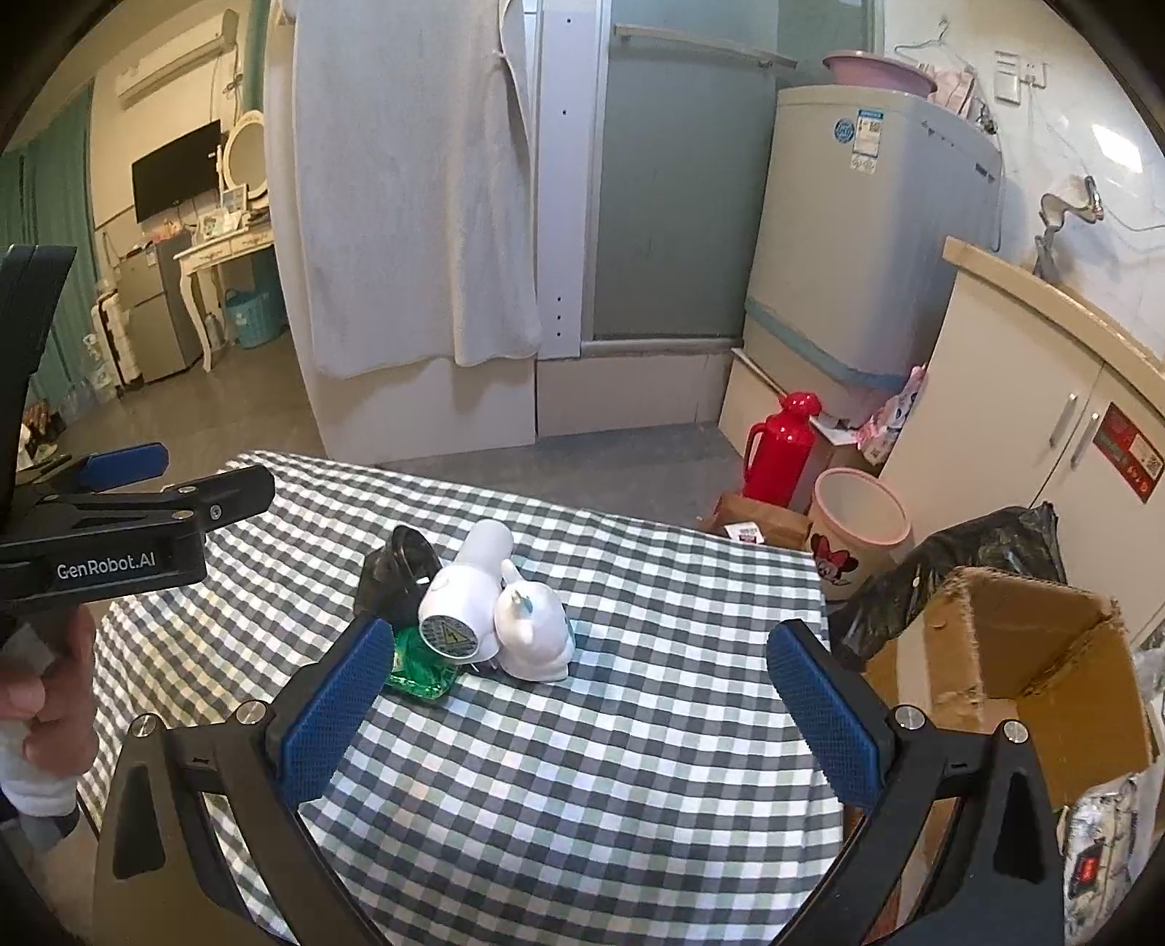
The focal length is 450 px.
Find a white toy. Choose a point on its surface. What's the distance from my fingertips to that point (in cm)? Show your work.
Where the fingertips would meet: pixel (586, 613), depth ≈ 12.9 cm
White toy: pixel (536, 630), depth ≈ 21.9 cm
Forward = object depth - fingertip depth = 21.9 - 12.9 = 9.0 cm
Right of the fingertips ≈ -2.4 cm
Down from the fingertips ≈ 3.5 cm
Total distance = √(forward² + right² + down²) = √(9.0² + (-2.4)² + 3.5²) = 10.0 cm
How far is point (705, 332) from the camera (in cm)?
122.2
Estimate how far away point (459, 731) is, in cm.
21.9
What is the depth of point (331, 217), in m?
0.702
